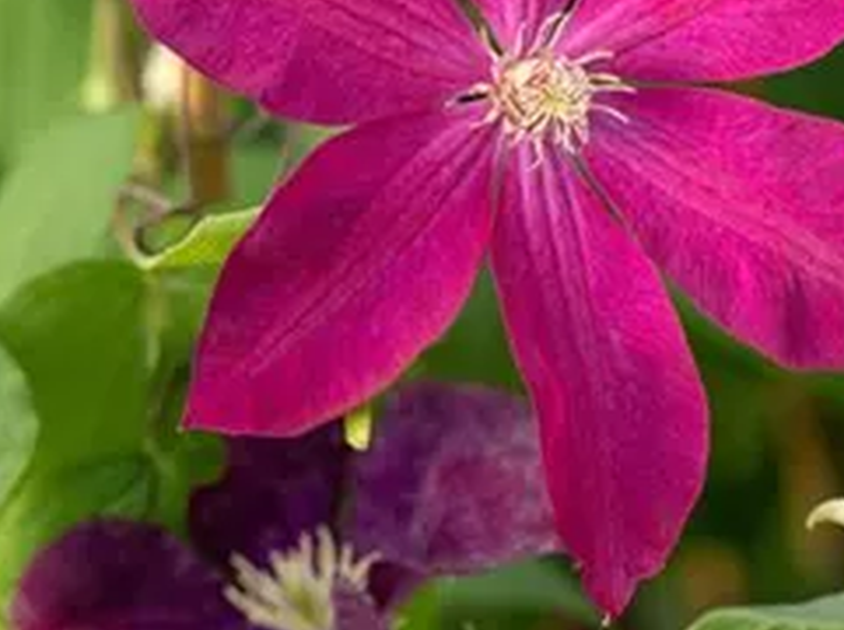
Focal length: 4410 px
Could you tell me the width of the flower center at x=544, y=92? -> A grasp on the flower center at x=544, y=92 requires a jaw opening of about 2.1 centimeters.
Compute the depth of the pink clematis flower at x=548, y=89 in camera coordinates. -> Measured from the camera, the pink clematis flower at x=548, y=89 is 59.5 centimeters away.
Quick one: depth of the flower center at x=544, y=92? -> The photo places the flower center at x=544, y=92 at a depth of 59.6 centimeters.
